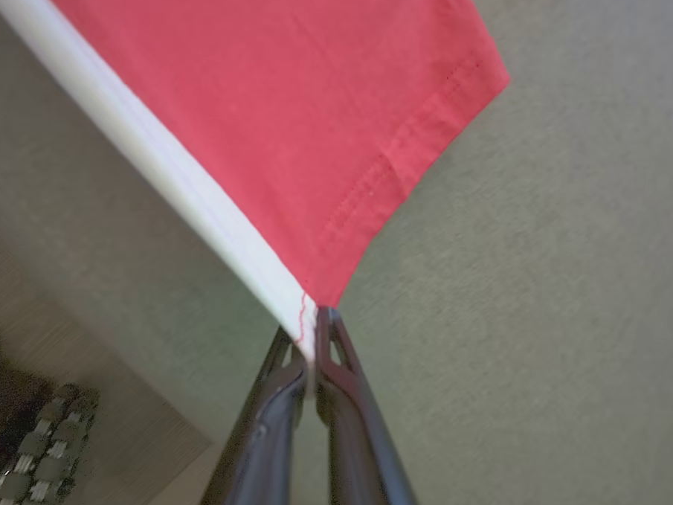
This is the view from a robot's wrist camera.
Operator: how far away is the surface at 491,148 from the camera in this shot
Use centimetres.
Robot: 24.2 centimetres from the camera.
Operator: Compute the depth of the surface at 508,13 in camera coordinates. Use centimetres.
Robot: Somewhere near 25.5 centimetres.
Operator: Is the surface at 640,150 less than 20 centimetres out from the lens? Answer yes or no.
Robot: No.
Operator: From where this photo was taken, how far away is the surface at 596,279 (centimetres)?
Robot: 27.6 centimetres, roughly.
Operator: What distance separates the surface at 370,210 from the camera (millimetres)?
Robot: Estimated at 208 millimetres.
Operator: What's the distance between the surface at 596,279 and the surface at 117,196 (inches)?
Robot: Estimated: 12.4 inches.
